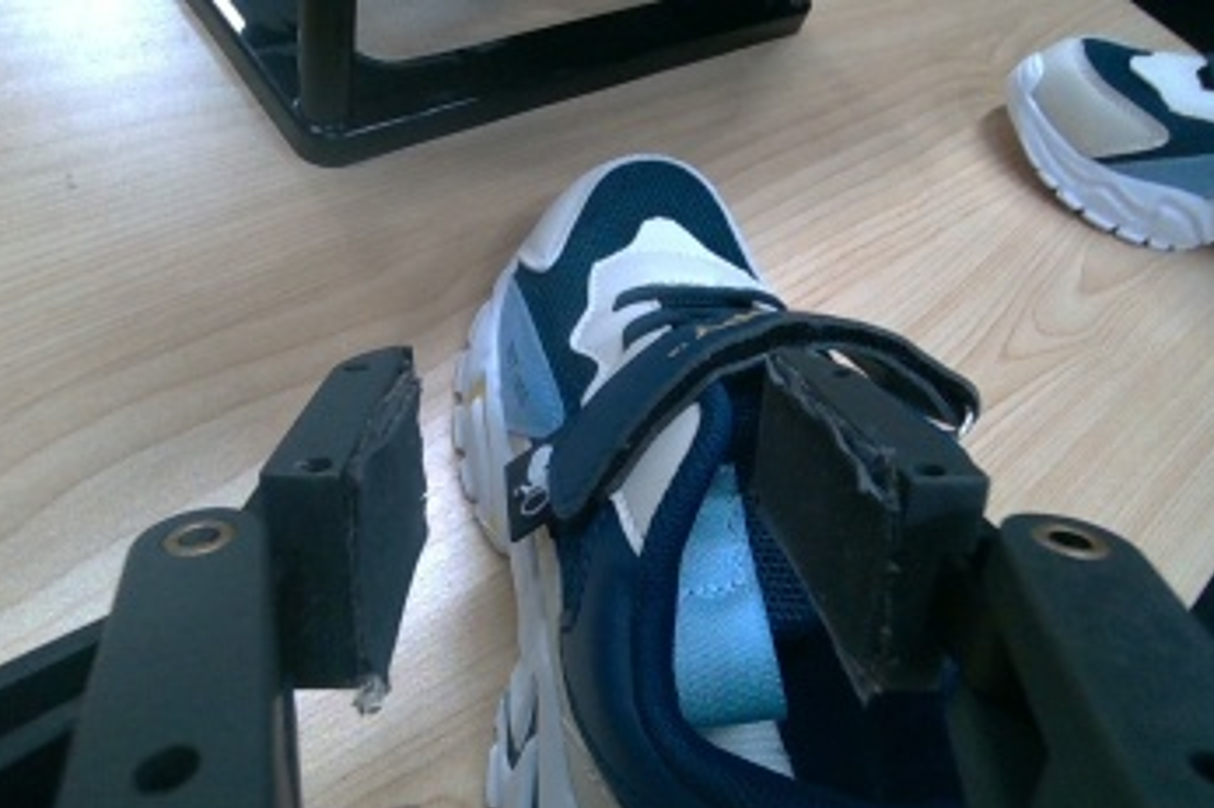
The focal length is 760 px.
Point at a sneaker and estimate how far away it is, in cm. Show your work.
Pixel: (1145, 127)
Edges: (1141, 242), (1156, 54)
Apparent size = √((1156 − 1141)² + (242 − 54)²) = 189 px
Real size ≈ 8.1 cm
Depth = focal length × real size ÷ apparent size = 760 × 8.1 ÷ 189 = 32.6 cm
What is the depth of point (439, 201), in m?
0.261
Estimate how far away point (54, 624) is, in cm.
17.0
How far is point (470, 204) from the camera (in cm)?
26.3
